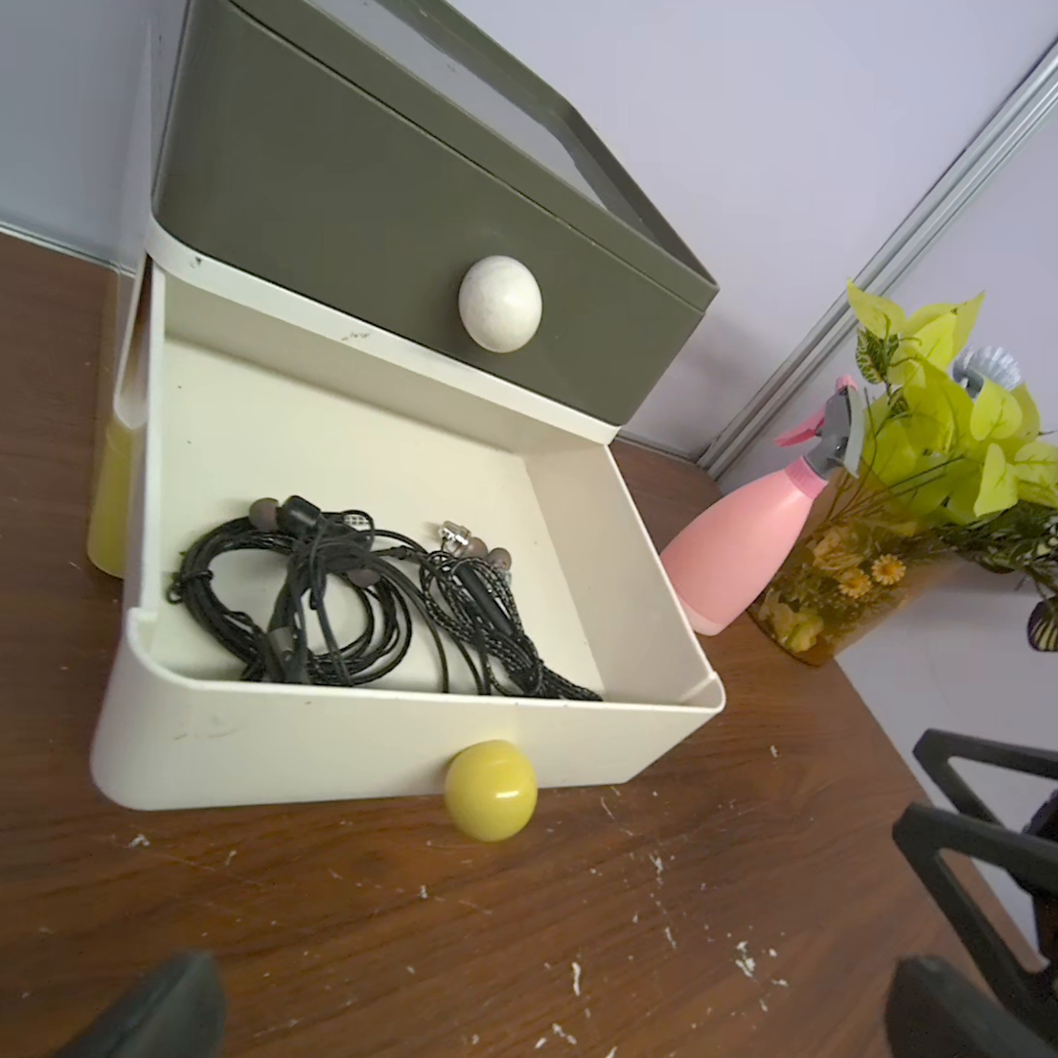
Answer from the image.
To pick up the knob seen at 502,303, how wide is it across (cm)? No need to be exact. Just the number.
3
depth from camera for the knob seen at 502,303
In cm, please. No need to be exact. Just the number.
22
